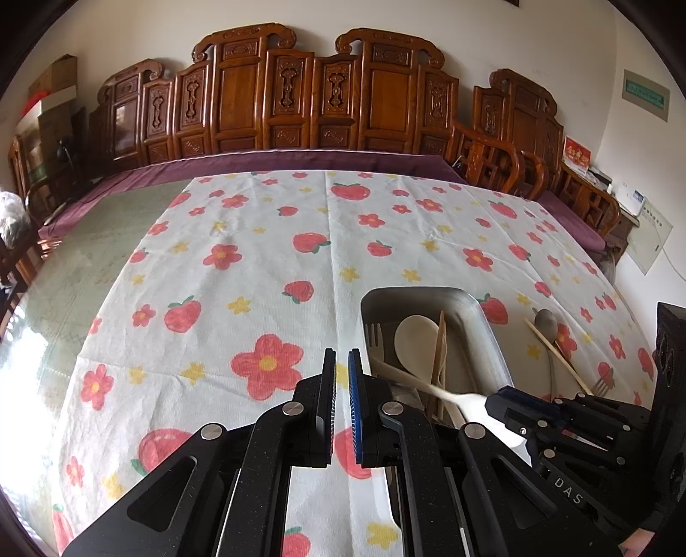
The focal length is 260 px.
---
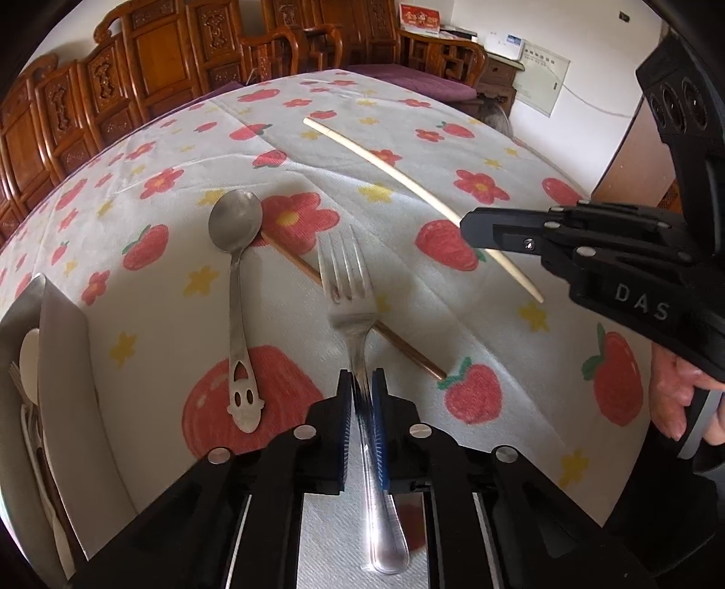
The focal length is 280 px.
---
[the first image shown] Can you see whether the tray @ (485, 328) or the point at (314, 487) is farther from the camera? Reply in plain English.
Of the pair the tray @ (485, 328) and the point at (314, 487), the one farther out is the tray @ (485, 328).
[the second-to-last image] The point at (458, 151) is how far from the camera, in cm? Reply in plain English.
The distance from the camera to the point at (458, 151) is 103.1 cm.
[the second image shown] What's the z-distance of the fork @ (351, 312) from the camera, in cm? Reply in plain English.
The z-distance from the camera to the fork @ (351, 312) is 14.4 cm.
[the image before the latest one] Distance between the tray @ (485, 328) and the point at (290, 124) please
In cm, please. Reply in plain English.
The tray @ (485, 328) and the point at (290, 124) are 118.3 cm apart.
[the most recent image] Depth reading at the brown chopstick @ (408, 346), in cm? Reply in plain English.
The camera sees the brown chopstick @ (408, 346) at a depth of 14.5 cm.
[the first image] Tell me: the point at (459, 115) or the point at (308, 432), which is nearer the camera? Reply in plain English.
Of the point at (459, 115) and the point at (308, 432), the one in front from the camera's view is the point at (308, 432).
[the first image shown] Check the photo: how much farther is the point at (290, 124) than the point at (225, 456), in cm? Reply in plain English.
The point at (290, 124) is more remote from the camera than the point at (225, 456) by 95.0 cm.
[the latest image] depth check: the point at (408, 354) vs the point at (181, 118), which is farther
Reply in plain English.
Ranking the point at (408, 354) and the point at (181, 118) by depth, the farther comes out as the point at (181, 118).
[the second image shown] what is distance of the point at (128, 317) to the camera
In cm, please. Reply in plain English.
The camera is separated from the point at (128, 317) by 14.2 cm.
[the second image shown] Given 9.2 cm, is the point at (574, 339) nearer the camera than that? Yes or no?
no
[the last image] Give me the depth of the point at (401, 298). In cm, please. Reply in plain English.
The range from the camera to the point at (401, 298) is 16.1 cm.
